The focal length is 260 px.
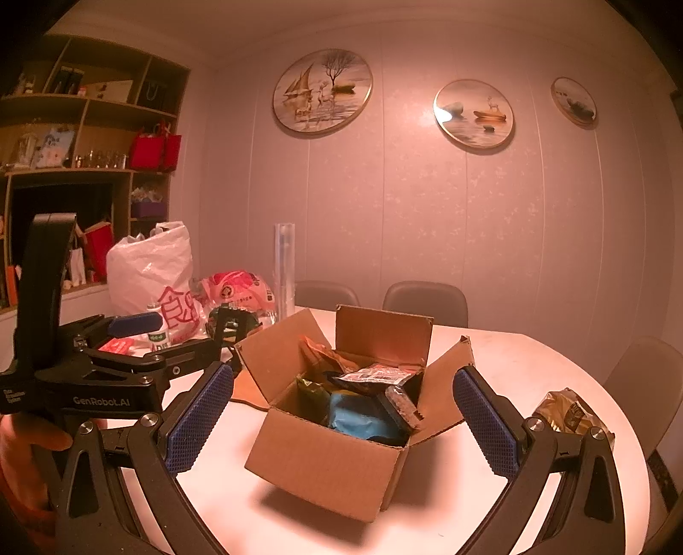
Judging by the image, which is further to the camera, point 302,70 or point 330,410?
point 302,70

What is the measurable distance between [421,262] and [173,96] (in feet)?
6.132

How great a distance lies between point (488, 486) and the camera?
0.217 metres

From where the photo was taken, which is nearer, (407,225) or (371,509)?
(371,509)

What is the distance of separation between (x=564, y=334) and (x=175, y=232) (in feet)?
5.347

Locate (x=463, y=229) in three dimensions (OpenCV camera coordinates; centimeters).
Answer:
(55.5, -27.4, 107.2)

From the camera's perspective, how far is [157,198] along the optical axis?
4.121 feet

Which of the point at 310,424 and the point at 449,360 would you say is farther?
the point at 449,360

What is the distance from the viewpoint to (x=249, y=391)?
41.8cm

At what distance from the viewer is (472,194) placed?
1024 mm

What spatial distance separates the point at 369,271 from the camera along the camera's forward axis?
126.7 cm

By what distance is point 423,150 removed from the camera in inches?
41.51

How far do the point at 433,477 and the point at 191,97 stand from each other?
2.135 metres

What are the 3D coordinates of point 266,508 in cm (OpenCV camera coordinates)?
(-8.0, 23.6, 20.4)

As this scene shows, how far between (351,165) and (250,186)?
2.045 ft

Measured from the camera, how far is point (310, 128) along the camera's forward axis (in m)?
1.196

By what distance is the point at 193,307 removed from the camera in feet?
2.072

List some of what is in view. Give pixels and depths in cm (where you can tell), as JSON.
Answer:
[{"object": "open cardboard box", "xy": [325, 461], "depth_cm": 18.5}, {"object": "blue packet", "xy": [359, 416], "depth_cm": 23.0}, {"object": "gold snack bag", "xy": [568, 412]}]
